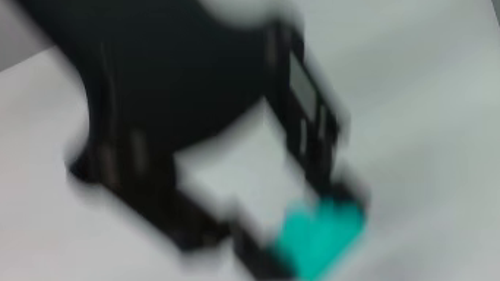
Question: How wide do my fingers need to spread to hold the teal block at column 315, row 237? Tell me briefly.
Answer: I'd estimate 3.2 centimeters.

Question: Please tell me the depth of the teal block at column 315, row 237 as seen from the camera. Tell me briefly.
Answer: Roughly 34.1 centimeters from the viewpoint.

